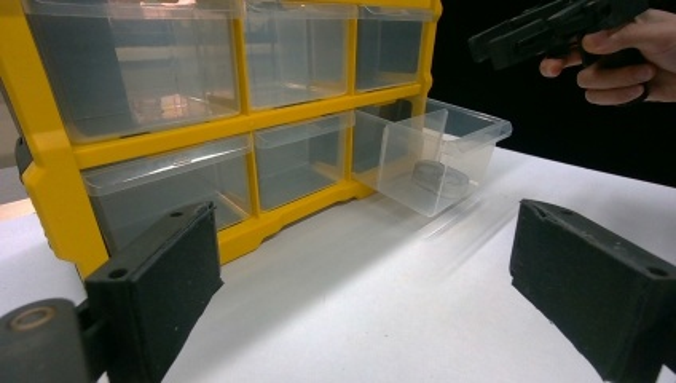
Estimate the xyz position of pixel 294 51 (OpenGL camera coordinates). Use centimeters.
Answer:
(-3.6, 11.8, -29.4)

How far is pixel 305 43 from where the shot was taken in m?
0.299

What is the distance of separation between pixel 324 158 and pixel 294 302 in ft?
0.518

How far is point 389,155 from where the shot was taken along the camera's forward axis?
340mm

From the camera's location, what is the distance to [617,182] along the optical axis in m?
0.478

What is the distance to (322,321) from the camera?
24.2 cm

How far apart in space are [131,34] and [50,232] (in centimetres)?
12.6

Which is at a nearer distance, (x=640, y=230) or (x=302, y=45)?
(x=302, y=45)

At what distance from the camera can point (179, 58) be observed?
231 millimetres

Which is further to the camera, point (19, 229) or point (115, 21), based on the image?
point (19, 229)

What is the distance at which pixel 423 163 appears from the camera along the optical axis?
31.5 centimetres

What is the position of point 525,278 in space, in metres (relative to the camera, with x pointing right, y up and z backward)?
(0.051, -0.023, -0.092)

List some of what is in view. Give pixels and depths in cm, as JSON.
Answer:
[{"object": "organizer", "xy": [158, 120], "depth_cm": 23.3}]

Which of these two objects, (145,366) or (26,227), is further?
(26,227)

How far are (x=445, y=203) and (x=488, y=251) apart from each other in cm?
5.9

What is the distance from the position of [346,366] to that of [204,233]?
163 millimetres

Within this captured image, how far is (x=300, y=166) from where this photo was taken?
0.344 metres

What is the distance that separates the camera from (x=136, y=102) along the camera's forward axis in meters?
0.221
